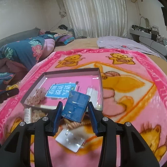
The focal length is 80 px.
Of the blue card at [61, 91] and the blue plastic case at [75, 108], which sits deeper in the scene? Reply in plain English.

The blue card is the more distant one.

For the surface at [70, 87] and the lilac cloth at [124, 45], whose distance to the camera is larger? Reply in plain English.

The lilac cloth at [124, 45] is the farther one.

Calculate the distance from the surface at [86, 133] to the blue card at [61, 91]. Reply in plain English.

19.1 cm or so.

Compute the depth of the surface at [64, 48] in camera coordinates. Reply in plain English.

Approximately 98.8 cm.

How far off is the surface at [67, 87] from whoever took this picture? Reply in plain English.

32.3 cm, roughly.

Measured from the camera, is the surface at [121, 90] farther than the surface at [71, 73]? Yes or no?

No

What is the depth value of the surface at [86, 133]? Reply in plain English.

About 17.3 cm.

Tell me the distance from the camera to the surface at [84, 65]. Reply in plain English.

Roughly 46.6 cm.

